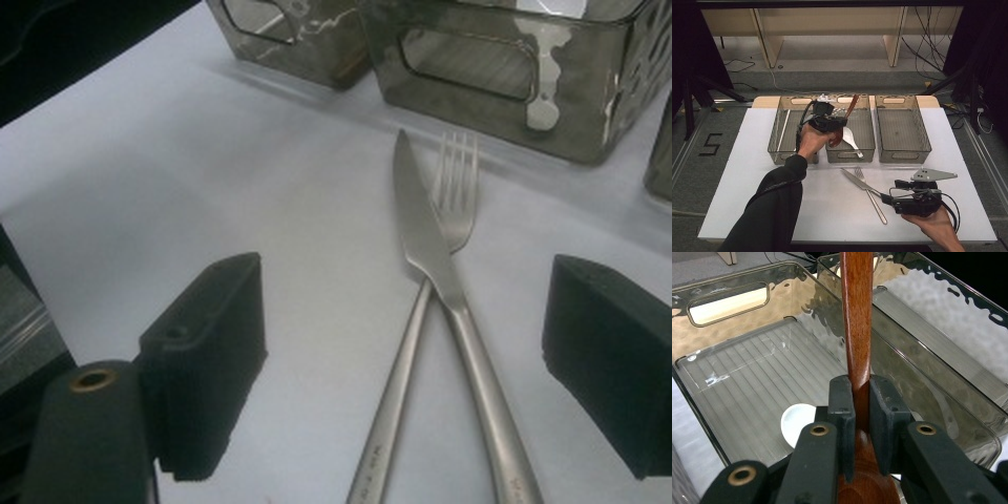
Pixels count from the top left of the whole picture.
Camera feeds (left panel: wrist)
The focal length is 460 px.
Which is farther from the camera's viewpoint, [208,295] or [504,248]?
[504,248]

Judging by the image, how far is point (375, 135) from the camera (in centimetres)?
29.2

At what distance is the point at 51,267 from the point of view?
1.022 ft

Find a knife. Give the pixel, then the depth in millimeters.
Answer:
(443, 273), 207 millimeters

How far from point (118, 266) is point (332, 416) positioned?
178 millimetres

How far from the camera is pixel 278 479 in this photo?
181 mm

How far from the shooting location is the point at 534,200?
0.731 feet

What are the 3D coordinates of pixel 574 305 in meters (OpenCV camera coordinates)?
(0.046, 0.010, 0.086)

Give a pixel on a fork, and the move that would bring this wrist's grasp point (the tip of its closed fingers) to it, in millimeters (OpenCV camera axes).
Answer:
[423,305], offset (23, 17, 89)

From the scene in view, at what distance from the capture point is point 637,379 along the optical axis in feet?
0.227

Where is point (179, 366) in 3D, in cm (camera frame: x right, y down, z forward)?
(-2.2, 1.7, 6.7)

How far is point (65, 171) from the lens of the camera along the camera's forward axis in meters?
0.383

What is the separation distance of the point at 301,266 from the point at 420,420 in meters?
0.104

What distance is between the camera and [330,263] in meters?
0.239

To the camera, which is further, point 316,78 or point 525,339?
point 316,78

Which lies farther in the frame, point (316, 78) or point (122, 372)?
point (316, 78)

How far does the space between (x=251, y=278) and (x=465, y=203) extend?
0.169 m

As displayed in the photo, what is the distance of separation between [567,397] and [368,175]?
16.0 centimetres

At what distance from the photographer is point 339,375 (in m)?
0.200
